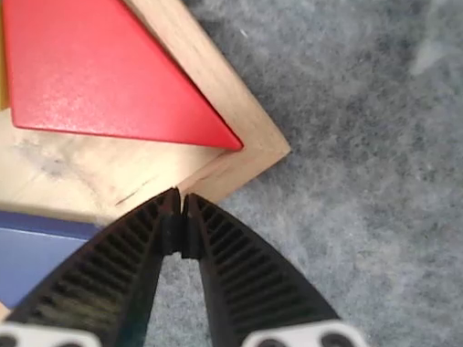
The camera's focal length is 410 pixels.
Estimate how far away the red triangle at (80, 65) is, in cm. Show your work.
True span ≈ 4.8 cm
Edge pixels: (14, 124), (136, 18)
Apparent span = sqrt((136 - 14)^2 + (124 - 18)^2) = 162 px
Depth = focal length * true span / apparent span = 410 * 4.8 / 162 = 12.1 cm
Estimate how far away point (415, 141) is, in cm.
12.9
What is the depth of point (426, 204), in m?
0.135
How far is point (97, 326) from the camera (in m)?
0.078
